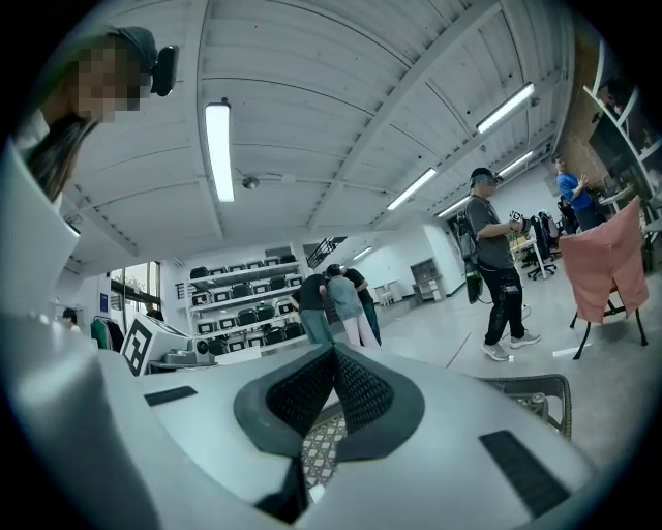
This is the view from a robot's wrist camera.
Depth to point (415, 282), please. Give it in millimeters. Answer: The estimated depth of point (415, 282) from the camera is 4904 mm.
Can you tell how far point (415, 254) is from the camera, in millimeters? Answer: Relative to the camera, point (415, 254) sits at a depth of 4785 mm.
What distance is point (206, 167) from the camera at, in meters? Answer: The camera is separated from point (206, 167) by 1.395 m.
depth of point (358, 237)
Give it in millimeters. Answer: Along the camera's viewing axis, point (358, 237) is 5244 mm out.
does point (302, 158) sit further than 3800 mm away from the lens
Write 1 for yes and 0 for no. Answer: 0
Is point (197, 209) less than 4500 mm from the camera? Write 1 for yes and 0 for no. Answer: 1
